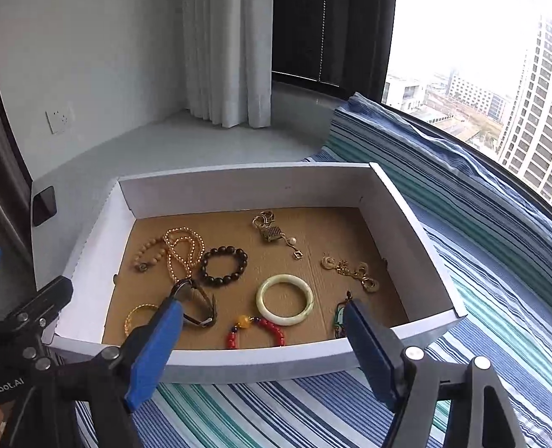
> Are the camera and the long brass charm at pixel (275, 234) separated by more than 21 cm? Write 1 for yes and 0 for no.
1
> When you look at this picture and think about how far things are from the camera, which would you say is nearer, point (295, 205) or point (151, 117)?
point (295, 205)
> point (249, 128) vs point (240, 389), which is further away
point (249, 128)
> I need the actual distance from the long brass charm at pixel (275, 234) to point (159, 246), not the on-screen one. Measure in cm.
19.4
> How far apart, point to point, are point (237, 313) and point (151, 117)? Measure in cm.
80.2
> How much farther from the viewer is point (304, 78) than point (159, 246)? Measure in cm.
36.0
